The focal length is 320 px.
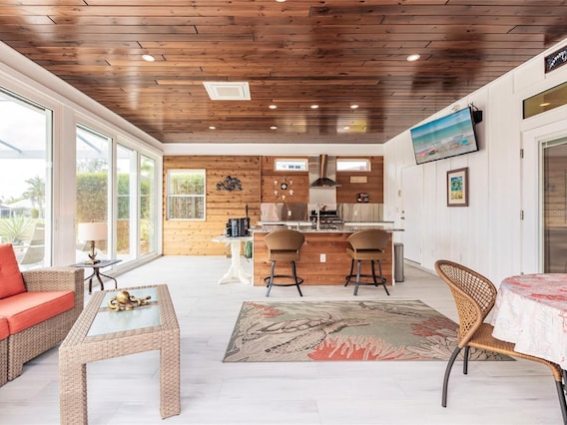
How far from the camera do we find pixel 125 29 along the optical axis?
9.39ft

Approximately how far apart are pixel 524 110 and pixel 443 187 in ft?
6.25

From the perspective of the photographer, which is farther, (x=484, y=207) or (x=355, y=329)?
(x=484, y=207)

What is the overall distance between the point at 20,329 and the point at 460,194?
5.57 meters

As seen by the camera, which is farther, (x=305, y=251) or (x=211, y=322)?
(x=305, y=251)

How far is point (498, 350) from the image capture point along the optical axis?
178 cm

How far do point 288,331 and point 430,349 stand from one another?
4.11 feet

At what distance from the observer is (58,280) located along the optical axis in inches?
107

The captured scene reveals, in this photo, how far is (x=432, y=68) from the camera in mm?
3809

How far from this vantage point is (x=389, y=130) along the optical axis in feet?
22.2

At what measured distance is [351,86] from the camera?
4.31 meters

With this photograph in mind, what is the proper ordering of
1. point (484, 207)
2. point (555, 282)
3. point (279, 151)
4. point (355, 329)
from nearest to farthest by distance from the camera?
point (555, 282), point (355, 329), point (484, 207), point (279, 151)

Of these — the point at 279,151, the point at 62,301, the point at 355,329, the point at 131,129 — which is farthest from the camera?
the point at 279,151

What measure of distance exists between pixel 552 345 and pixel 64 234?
483cm

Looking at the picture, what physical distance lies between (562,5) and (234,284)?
4773 millimetres

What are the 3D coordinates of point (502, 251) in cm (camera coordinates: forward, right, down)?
(422, 282, 51)

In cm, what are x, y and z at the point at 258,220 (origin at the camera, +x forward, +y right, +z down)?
(817, -67, 22)

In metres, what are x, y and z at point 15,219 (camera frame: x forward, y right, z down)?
(3.36, -2.94, 0.08)

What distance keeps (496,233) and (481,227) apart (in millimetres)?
304

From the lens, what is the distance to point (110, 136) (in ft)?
17.5

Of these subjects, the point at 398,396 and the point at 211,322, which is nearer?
the point at 398,396

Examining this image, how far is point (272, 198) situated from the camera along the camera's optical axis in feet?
26.7

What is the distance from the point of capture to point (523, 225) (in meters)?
3.88
